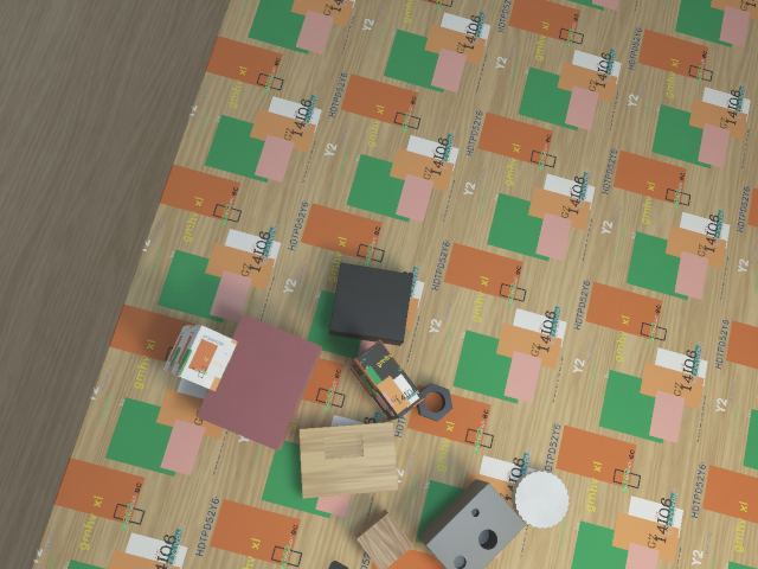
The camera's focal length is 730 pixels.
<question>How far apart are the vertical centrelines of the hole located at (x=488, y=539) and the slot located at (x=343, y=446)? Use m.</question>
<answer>0.15 m.</answer>
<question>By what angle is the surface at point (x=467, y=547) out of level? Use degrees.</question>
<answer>0°.</answer>
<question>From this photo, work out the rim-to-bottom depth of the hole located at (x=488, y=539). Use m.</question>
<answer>0.03 m.</answer>
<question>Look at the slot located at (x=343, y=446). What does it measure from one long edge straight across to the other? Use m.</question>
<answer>0.02 m.</answer>
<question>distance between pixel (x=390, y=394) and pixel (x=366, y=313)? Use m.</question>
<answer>0.11 m.</answer>
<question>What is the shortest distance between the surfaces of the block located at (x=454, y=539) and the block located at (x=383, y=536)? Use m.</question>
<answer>0.01 m.</answer>
